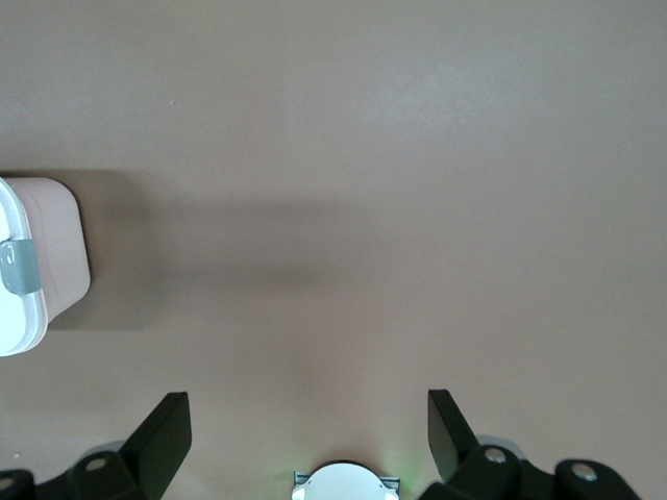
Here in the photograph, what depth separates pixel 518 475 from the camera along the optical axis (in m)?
0.097

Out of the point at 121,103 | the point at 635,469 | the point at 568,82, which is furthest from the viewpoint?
the point at 635,469

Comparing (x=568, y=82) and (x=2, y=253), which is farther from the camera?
(x=568, y=82)

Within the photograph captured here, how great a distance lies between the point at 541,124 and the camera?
53.1 centimetres

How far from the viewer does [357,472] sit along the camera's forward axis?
68.9 cm

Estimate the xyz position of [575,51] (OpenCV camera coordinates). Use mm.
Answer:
(303, -253, 505)

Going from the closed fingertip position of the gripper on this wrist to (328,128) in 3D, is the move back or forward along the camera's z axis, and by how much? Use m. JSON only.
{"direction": "forward", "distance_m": 0.388}

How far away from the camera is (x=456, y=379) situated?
64.4 cm

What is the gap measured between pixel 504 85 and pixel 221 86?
0.376 metres

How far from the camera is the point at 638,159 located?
1.756 ft

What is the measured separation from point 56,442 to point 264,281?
0.517 meters

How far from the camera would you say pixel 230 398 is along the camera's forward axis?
0.682 m

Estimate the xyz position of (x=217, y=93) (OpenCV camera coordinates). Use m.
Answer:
(-0.162, -0.217, 0.548)

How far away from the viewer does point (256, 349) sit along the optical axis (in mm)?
652

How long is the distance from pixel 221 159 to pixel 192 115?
0.072 m

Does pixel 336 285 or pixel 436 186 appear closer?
pixel 436 186

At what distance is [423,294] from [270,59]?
39.4 cm

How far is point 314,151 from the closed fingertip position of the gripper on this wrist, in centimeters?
44.5

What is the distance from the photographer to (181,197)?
59.1 centimetres

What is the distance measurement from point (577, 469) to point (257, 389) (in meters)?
0.633

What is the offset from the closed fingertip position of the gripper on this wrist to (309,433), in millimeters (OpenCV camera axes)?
(-36, 254, 528)

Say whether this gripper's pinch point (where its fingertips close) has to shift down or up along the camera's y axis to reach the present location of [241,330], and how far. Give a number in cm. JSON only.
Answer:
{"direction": "down", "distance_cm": 6.7}

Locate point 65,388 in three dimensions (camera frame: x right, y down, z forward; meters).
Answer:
(-0.473, 0.239, 0.698)

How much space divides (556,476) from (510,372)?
1.947ft

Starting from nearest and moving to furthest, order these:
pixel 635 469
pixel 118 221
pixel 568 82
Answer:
pixel 568 82, pixel 118 221, pixel 635 469

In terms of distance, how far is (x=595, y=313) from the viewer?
0.598m

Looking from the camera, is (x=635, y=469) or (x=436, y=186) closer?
(x=436, y=186)
